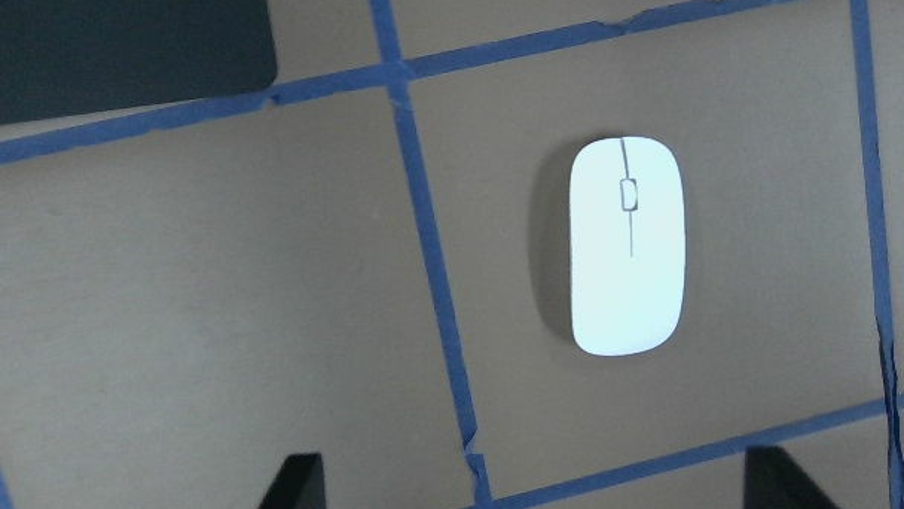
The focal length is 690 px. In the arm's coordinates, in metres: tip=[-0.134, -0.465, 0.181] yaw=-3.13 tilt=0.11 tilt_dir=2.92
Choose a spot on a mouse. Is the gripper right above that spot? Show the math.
Mouse: at (626, 189)
Spot straight below the gripper: (463, 288)
Gap right in the picture ≈ 0.080 m
Gap up in the picture ≈ 0.049 m
Picture right, in the arm's axes = (cos(yaw), sin(yaw)) = (cos(-3.13), sin(-3.13)) = (-1.000, -0.012)
Picture up, in the arm's axes = (-sin(yaw), cos(yaw)) = (0.012, -1.000)
Move = gap right × picture right + gap up × picture up = 0.080 × (-1.000, -0.012) + 0.049 × (0.012, -1.000) = (-0.079, -0.050) m
Target = tip + move = (-0.134, -0.465) + (-0.079, -0.050) = (-0.213, -0.515) m
Distance to move = √((-0.079)² + (-0.050)²) = 0.093 m
Lined up (within 0.02 m)? 0.093 ≥ 0.02, so no
